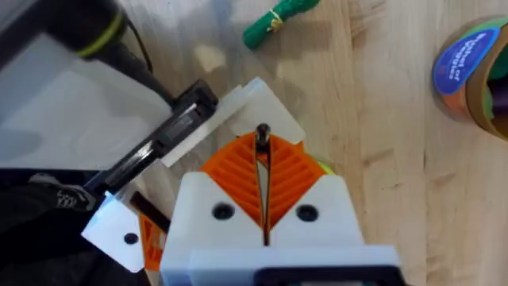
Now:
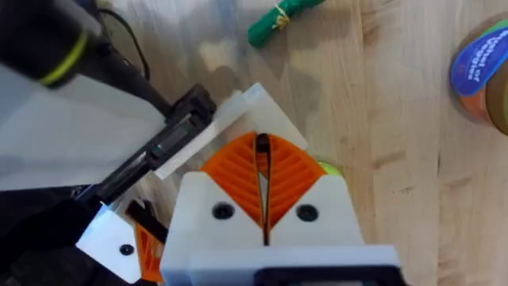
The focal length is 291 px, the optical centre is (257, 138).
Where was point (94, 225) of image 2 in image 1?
[99, 214]
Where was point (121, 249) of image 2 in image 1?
[125, 238]
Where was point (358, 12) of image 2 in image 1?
[347, 17]
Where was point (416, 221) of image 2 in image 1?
[404, 217]
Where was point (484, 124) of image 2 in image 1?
[466, 121]
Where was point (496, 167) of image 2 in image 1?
[478, 163]
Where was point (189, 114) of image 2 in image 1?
[194, 104]
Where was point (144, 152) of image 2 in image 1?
[150, 141]
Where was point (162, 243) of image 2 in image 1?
[164, 233]
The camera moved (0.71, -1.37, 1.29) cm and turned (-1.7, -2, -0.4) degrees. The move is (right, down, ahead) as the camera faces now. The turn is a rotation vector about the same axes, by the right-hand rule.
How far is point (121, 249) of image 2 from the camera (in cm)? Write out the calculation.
Same point in image 1: (125, 238)
Lens distortion: small
Corrected for the turn = (125, 238) rotated by (1.7, 2, 0.4) degrees = (138, 226)
Parallax in y = 226 − 249 = -23 px
Pixels from centre = 226 − 138 = 88 px
Depth = (focal length × move down − pixels from centre × move ahead) / parallax = (291 × (-1.37) − 88 × 1.29) / (-23) = (-398.67 − 113.52) / (-23) = -512.19 / (-23) = 22.3 cm
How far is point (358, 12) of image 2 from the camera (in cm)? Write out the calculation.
Same point in image 1: (347, 17)
Lens distortion: small
Corrected for the turn = (347, 17) rotated by (1.7, 2, 0.4) degrees = (360, 6)
Parallax in y = 6 − 12 = -6 px, too small to triangulate
Depth by eye ≈ 33.6 cm
